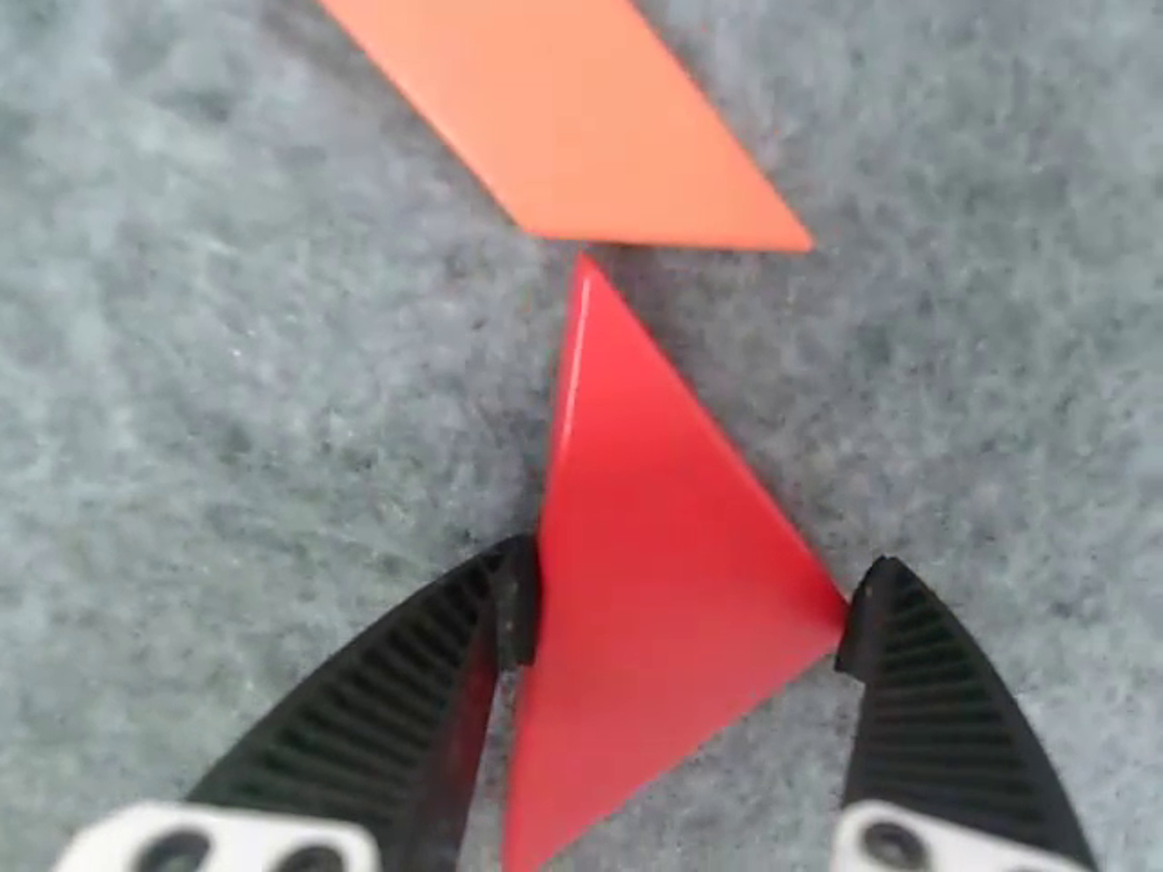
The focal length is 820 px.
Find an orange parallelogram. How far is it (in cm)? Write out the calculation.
Position in the image: (573, 118)
Endpoints: (490, 191), (659, 40)
Size in pixels = √((659 - 490)² + (191 - 40)²) = 227 px
Real size ≈ 2.5 cm
Depth = focal length · real size / size in pixels = 820 · 2.5 / 227 = 9.0 cm
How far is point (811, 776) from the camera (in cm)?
14.1
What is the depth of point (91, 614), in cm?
11.5
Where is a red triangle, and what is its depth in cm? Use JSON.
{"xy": [655, 547], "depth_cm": 11.2}
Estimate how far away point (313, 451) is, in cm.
11.2
